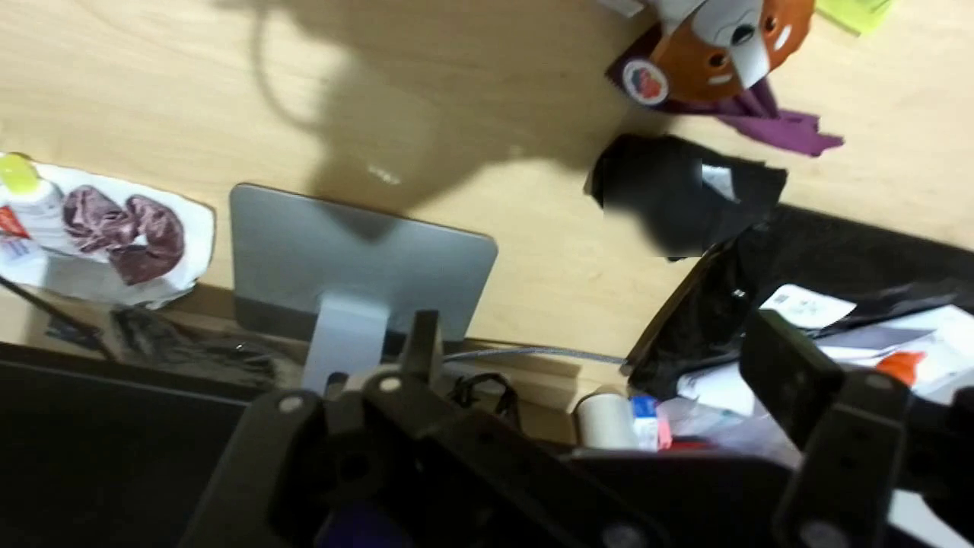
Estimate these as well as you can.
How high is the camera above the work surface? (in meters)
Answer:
The camera is at 0.398 metres.
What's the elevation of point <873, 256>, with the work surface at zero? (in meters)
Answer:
It's 0.023 metres up.
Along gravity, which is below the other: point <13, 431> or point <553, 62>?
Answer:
It's point <553, 62>.
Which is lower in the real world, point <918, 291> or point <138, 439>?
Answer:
It's point <918, 291>.
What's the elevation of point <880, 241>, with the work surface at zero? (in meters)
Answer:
Its height is 0.015 metres.
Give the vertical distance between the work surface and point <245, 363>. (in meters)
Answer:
It's 0.037 metres up.
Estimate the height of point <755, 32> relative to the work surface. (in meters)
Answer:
It's 0.054 metres up.
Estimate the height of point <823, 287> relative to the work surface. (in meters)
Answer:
Its height is 0.037 metres.
